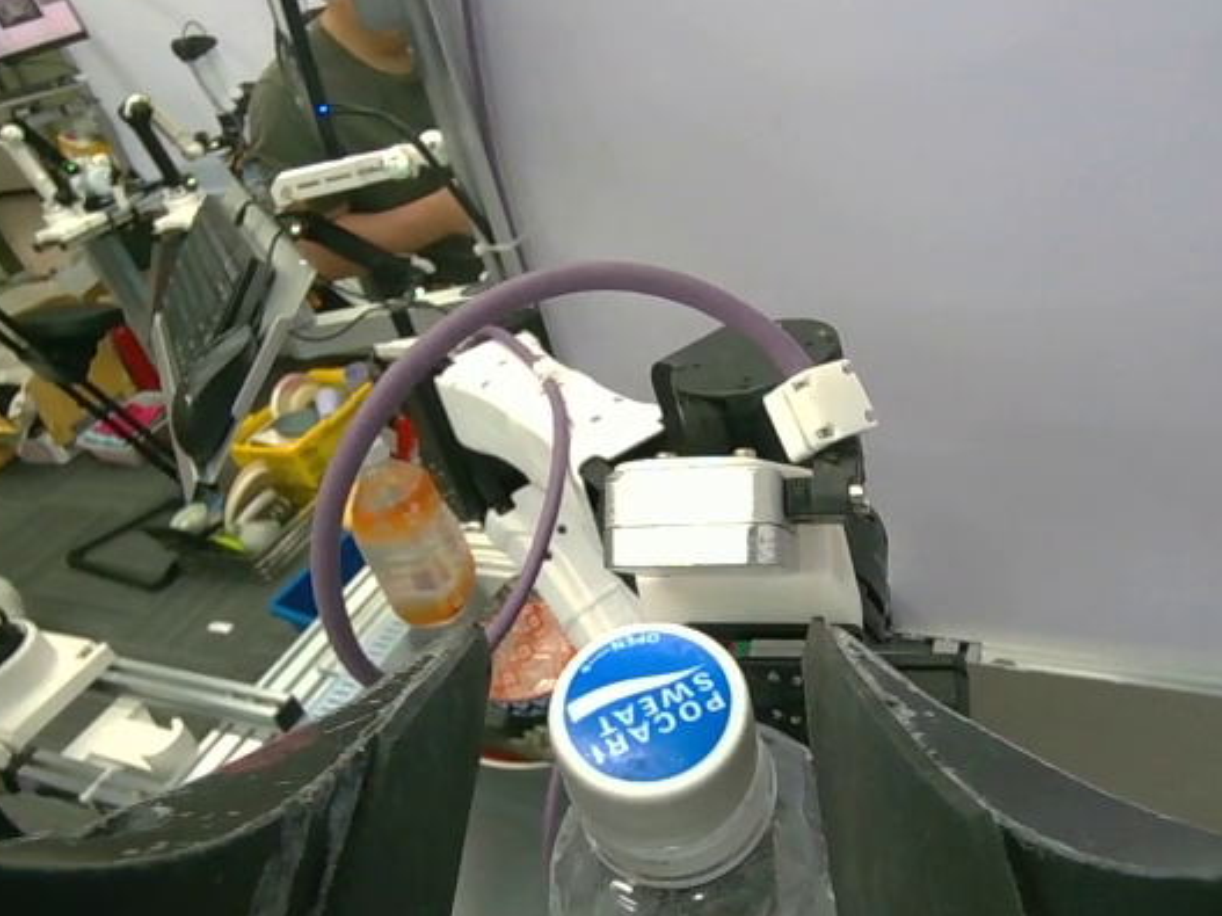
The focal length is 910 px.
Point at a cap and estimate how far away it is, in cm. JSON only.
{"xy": [666, 768], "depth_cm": 12.2}
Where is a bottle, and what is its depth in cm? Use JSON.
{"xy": [694, 900], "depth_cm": 14.5}
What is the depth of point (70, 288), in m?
3.385
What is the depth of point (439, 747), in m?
0.110
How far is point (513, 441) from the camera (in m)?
0.481
